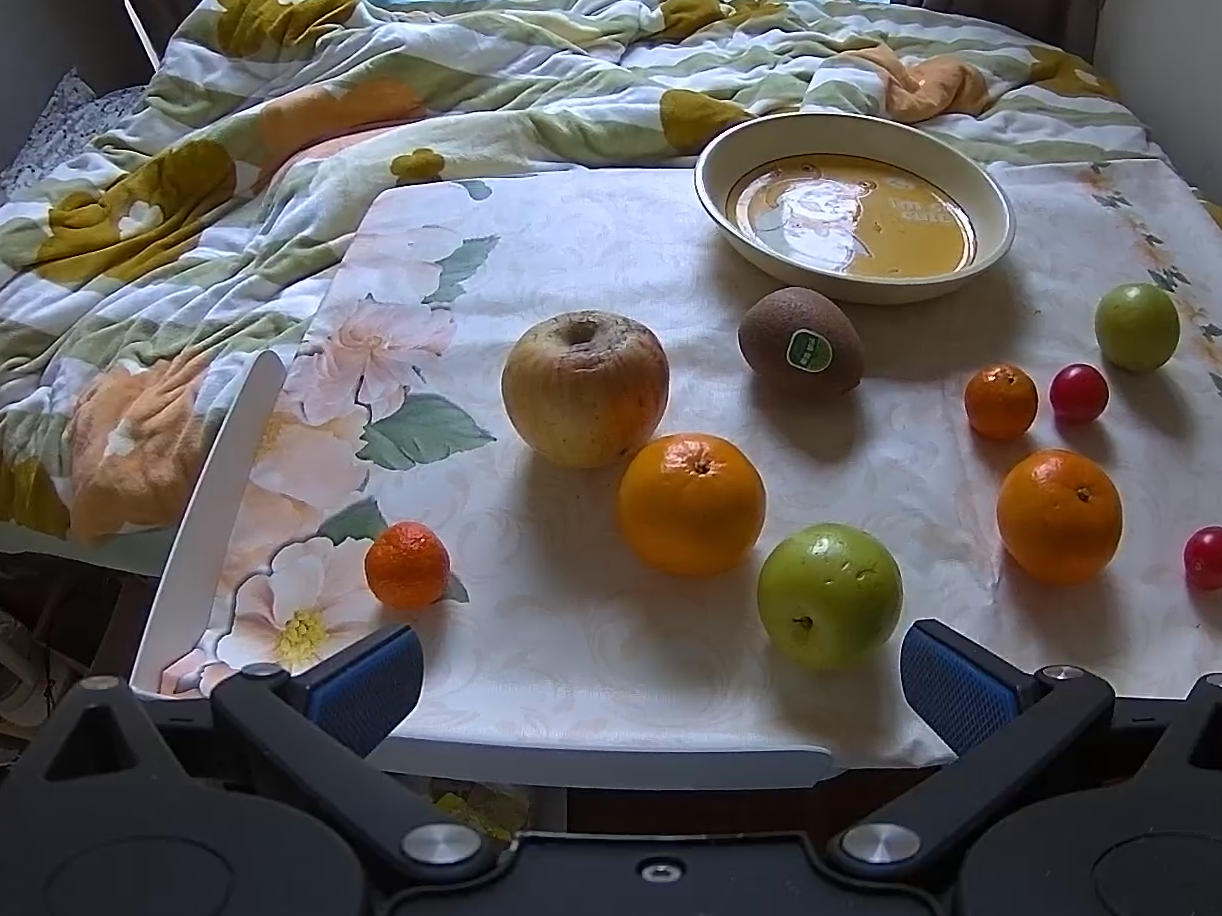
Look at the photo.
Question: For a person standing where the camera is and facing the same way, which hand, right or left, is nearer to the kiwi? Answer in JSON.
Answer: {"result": "right"}

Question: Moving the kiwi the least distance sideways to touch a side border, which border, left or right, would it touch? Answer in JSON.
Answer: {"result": "right"}

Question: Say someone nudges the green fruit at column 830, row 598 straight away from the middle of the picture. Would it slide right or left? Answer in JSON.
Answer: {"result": "right"}

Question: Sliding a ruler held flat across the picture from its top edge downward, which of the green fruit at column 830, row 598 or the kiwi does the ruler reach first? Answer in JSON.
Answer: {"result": "the kiwi"}

